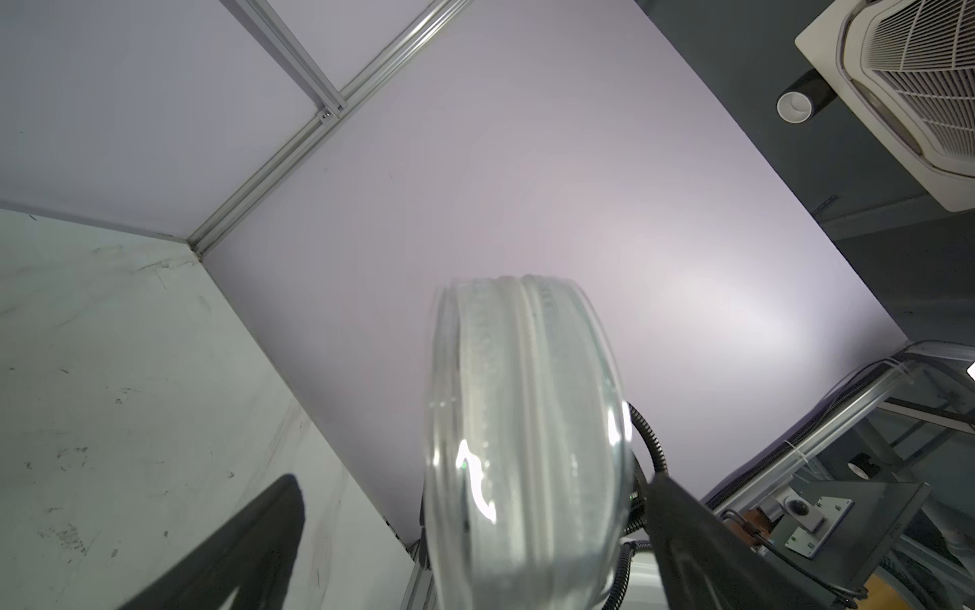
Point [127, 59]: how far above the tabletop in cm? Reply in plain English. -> It's 22.6 centimetres up.
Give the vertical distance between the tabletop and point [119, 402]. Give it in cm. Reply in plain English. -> Its height is 0.0 centimetres.
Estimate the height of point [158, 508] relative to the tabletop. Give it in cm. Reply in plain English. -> It's 0.0 centimetres up.
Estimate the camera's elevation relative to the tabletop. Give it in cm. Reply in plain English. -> The camera is at 40.1 centimetres.
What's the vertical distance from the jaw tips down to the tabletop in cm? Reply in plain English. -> The tips are 36.4 centimetres up.
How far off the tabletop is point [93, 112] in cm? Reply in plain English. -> Its height is 14.5 centimetres.
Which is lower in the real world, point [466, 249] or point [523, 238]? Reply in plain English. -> It's point [466, 249].
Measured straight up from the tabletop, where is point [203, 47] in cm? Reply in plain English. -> It's 29.6 centimetres up.
